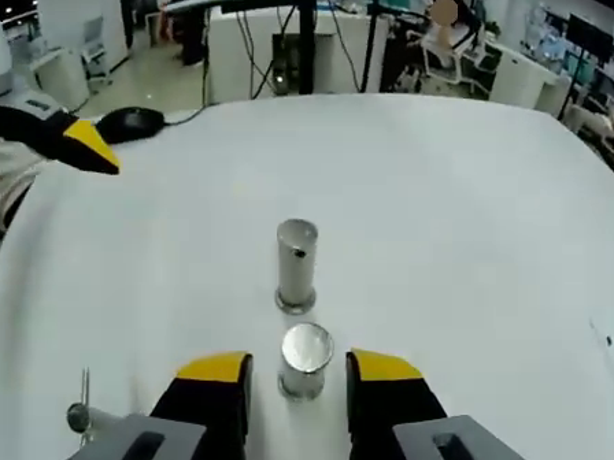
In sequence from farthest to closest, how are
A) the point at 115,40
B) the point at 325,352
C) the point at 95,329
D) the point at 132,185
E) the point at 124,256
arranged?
1. the point at 115,40
2. the point at 132,185
3. the point at 124,256
4. the point at 95,329
5. the point at 325,352

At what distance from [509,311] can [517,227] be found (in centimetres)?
10.9

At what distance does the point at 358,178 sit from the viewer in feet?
0.91

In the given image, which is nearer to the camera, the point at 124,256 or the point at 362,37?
the point at 124,256

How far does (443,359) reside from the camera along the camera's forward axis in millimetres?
157

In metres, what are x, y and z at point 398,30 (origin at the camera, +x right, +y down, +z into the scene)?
(0.716, -1.503, 1.749)

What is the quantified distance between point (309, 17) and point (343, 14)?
1379 millimetres

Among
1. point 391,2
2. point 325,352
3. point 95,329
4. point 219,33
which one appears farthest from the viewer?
point 219,33

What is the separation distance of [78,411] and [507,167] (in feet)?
1.54

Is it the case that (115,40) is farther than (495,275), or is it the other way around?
(115,40)

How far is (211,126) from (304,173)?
15.3 centimetres

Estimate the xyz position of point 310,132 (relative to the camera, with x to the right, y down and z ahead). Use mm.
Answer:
(5, -117, 334)

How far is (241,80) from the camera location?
1704mm

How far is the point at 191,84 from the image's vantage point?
2418 millimetres

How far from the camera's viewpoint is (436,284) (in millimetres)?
197

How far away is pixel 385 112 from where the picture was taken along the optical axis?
1.285ft

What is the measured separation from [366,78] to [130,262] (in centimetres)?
184.4

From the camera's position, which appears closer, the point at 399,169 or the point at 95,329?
the point at 95,329

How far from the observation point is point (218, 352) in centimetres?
15.6

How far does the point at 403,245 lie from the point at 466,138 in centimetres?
25.6

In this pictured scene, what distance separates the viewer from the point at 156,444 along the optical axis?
50mm

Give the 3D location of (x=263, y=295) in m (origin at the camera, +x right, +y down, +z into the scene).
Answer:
(-0.028, 0.043, 0.185)

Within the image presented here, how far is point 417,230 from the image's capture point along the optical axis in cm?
23.3
